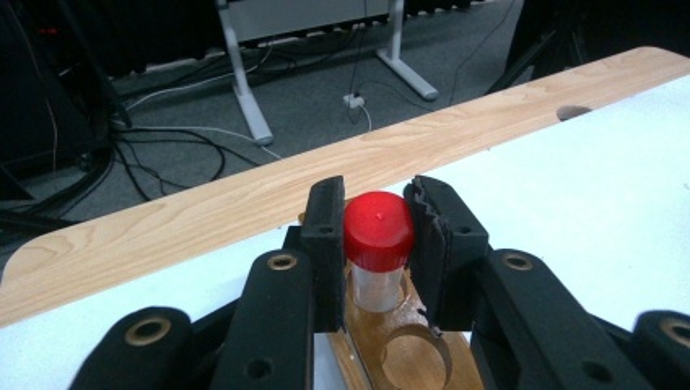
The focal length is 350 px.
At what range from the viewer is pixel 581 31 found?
49.19 inches

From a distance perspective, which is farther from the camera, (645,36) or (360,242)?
(645,36)

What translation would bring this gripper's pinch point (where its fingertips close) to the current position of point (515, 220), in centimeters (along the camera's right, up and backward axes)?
(11.7, -1.1, -15.0)

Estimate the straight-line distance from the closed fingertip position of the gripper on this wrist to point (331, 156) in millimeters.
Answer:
243

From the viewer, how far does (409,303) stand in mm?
108

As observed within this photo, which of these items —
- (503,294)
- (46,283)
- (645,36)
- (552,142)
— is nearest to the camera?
(503,294)

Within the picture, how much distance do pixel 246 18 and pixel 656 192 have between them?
58.06 inches

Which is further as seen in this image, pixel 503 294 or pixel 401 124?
pixel 401 124

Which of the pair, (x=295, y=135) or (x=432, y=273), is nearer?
(x=432, y=273)

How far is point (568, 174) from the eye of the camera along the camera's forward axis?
29.7cm

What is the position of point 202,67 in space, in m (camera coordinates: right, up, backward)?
(-0.723, 0.652, -1.787)

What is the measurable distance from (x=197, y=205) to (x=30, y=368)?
0.150m

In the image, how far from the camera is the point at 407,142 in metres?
0.364

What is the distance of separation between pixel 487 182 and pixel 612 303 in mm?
118

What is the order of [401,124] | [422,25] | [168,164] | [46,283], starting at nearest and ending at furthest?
[46,283] < [401,124] < [168,164] < [422,25]

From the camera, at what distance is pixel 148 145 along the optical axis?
136.8 centimetres

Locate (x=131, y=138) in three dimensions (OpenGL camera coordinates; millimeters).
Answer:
(-857, 228, -1406)

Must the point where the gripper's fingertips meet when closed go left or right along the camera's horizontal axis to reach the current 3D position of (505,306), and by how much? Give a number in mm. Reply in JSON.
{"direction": "right", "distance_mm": 18}

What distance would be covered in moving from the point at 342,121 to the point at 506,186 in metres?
1.187

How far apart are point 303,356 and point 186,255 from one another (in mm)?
252

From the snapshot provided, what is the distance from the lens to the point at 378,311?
0.347ft

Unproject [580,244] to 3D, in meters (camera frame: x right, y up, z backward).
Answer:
(0.165, -0.034, -0.247)

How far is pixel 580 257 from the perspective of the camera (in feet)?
0.785

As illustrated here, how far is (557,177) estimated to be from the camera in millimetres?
294

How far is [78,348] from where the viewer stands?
0.675 ft

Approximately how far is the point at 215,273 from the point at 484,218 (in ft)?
0.646

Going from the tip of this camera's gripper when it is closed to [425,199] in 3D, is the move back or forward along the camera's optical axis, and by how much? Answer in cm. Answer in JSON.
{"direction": "back", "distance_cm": 2.2}
